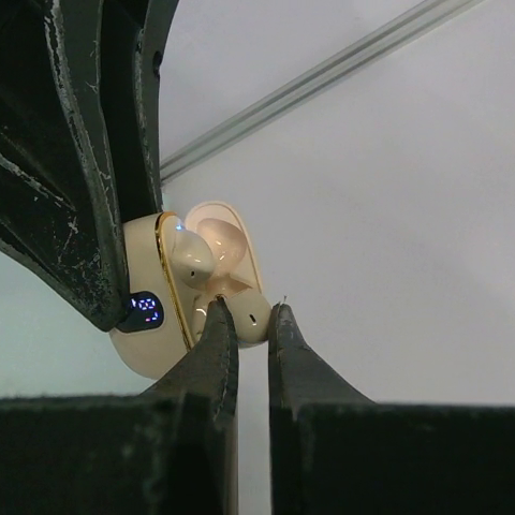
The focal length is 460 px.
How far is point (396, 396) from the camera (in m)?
0.621
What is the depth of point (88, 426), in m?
0.033
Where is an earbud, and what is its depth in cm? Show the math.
Pixel: (192, 262)
Edges: (187, 284), (198, 235)
Span in the image = sqrt((198 - 187)**2 + (284 - 235)**2) = 50 px
Actual span ~ 1.6 cm
Distance from the camera = focal length * actual span / span in the image = 460 * 1.6 / 50 = 14.7 cm
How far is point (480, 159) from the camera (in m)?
0.624
